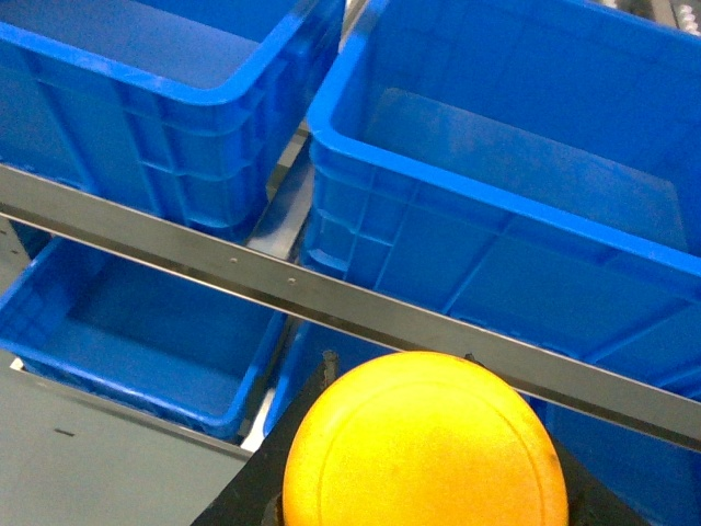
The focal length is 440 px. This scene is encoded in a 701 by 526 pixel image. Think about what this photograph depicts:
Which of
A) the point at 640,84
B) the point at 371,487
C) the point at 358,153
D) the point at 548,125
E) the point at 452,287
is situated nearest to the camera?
the point at 371,487

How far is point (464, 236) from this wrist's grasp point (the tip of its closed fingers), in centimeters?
21.2

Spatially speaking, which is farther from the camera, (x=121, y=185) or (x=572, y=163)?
(x=572, y=163)

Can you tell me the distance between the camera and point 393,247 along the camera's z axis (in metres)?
0.326

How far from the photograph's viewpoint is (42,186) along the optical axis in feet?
1.240

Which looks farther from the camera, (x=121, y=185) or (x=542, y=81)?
(x=542, y=81)

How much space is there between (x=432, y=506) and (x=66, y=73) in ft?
1.084

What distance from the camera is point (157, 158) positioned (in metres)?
0.318

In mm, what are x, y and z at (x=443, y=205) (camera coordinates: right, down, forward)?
(54, -44, 278)

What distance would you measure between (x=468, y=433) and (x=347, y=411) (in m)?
0.018

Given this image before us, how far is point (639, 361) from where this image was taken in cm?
36.7

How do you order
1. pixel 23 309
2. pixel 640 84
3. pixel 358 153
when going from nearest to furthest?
pixel 358 153 < pixel 640 84 < pixel 23 309

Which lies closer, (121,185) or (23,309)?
(121,185)

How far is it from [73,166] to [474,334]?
14.27 inches

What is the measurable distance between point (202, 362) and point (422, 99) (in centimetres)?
61.3

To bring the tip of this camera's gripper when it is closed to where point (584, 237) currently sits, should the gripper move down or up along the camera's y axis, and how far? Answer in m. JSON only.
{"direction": "up", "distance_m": 0.046}

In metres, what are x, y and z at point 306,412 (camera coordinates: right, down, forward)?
(-0.008, 0.022, 0.070)

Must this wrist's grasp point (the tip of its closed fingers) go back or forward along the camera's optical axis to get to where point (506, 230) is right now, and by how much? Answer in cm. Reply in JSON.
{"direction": "forward", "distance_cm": 17.7}

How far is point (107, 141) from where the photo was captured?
1.050 feet

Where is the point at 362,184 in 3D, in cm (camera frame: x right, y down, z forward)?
(0.3, -5.8, 28.3)

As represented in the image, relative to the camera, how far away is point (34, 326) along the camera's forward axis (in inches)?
30.38

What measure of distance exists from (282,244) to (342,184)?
11.4 centimetres

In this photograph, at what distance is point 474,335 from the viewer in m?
0.380

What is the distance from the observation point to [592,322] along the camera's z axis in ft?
1.114

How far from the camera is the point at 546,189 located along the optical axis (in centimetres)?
52.1

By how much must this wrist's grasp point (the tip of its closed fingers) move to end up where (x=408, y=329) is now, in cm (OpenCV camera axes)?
(3.7, 2.6, 30.1)
